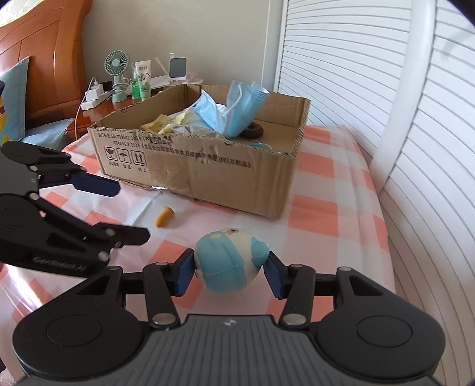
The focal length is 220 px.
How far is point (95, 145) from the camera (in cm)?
24.2
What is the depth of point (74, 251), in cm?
10.0
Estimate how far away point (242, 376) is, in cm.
4.0
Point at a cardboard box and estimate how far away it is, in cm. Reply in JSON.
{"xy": [234, 175], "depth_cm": 20.2}
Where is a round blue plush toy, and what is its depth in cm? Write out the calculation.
Position in the image: (230, 257)
Endpoints: (207, 288), (245, 231)
Size in pixels = sqrt((245 - 207)^2 + (288 - 231)^2) = 69 px
Physical size: about 4.5 cm
Distance = focal length * physical size / size in pixels = 220 * 4.5 / 69 = 14.3 cm
